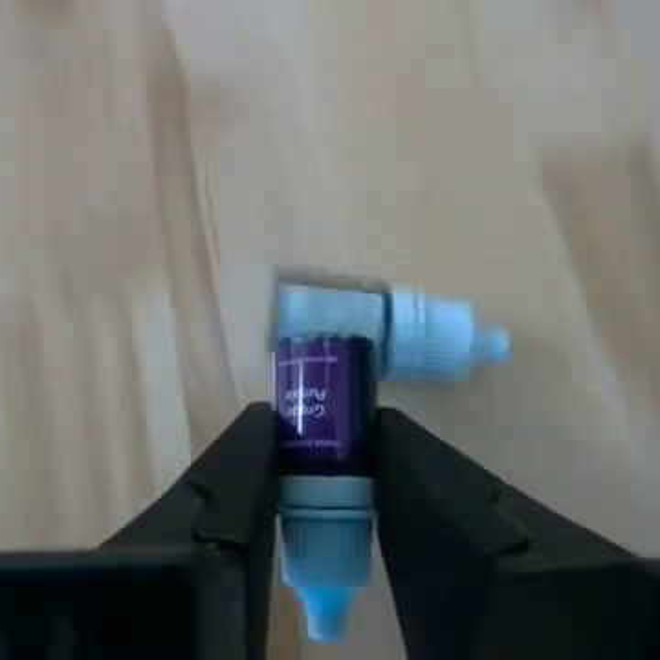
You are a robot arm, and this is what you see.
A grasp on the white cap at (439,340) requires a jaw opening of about 1.7 cm.
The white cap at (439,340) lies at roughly 12.3 cm from the camera.
